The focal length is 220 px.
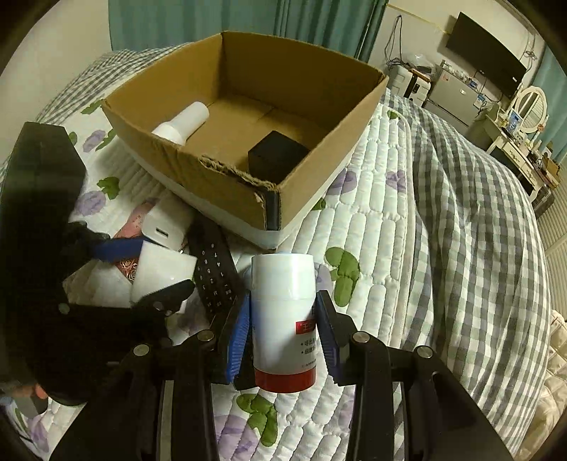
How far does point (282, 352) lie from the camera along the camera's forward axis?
0.279 feet

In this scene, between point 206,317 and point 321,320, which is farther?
point 206,317

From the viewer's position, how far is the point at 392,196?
20.5 centimetres

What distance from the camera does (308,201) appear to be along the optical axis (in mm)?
157

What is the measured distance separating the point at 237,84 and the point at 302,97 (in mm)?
107

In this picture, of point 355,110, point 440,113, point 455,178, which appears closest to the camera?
point 355,110

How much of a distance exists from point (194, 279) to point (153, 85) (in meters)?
0.218

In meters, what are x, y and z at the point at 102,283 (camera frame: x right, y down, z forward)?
(-0.172, 0.043, 0.152)

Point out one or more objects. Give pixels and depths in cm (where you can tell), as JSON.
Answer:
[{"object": "TV", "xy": [485, 46]}, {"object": "mirror", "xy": [528, 106]}, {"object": "white bottle", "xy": [182, 123], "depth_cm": 20.9}, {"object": "red band", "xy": [285, 381]}, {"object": "black cube", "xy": [278, 160], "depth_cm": 17.6}, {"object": "grey checked blanket", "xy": [478, 212]}]

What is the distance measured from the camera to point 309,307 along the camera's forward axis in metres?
0.091

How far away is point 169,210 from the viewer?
0.173 metres

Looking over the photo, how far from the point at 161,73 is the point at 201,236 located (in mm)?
197

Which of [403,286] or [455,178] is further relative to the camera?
[455,178]

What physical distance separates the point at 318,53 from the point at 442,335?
28.6cm

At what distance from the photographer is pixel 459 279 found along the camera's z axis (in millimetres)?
137

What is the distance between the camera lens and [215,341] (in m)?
0.069

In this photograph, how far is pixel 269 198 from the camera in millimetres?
101

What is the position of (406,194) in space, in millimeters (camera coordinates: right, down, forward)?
(133, -47, 206)
